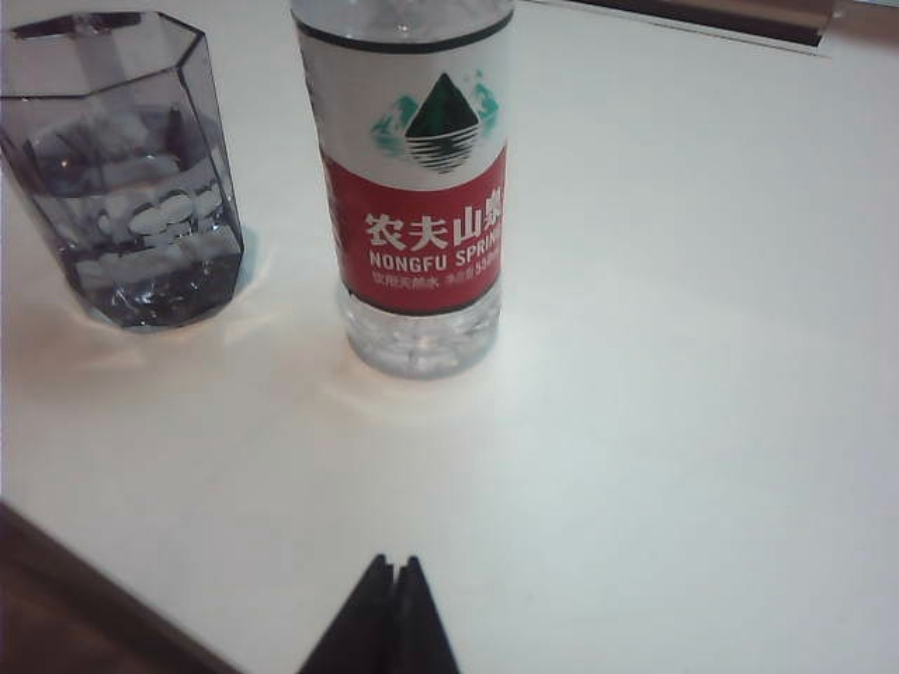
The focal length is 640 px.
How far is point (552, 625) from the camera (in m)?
0.181
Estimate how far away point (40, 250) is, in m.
0.310
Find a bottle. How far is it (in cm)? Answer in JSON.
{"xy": [408, 77], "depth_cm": 16.2}
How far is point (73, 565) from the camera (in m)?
0.196
